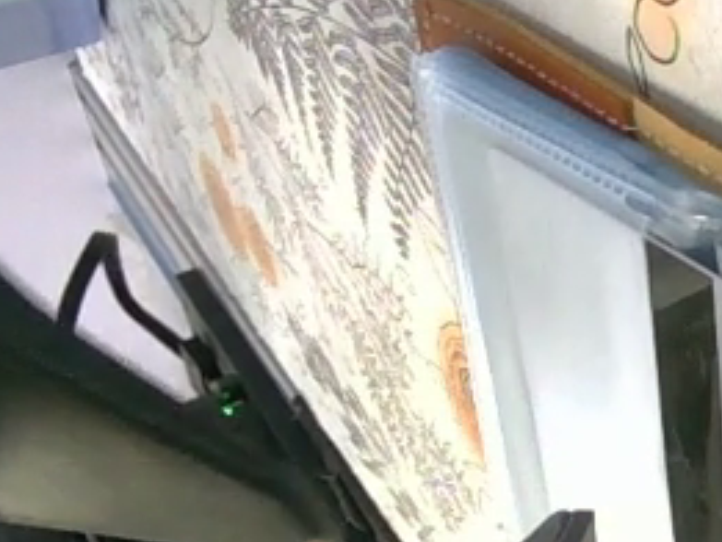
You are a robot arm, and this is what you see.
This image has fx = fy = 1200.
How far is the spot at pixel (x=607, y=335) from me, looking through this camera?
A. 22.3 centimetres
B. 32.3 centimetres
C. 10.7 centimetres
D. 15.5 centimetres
D
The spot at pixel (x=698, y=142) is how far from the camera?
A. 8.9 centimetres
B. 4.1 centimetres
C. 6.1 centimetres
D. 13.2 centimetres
D
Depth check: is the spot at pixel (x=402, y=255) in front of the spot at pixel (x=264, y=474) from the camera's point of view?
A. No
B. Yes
A
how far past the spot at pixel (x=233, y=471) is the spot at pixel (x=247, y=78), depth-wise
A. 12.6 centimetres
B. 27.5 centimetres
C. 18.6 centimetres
C
